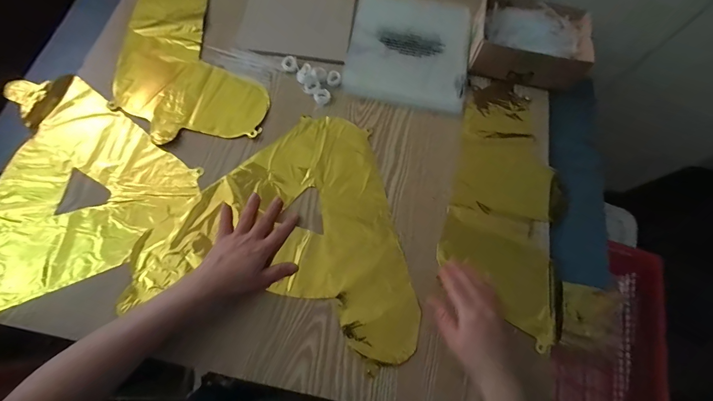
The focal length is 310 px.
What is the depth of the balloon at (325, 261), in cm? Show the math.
Edge pixels: (117, 310), (420, 310)
True span ≈ 44.8 cm
Span in the image = 420 − 117 = 303 px
Distance = focal length × true span ÷ span in the image = 310 × 44.8 ÷ 303 = 45.8 cm
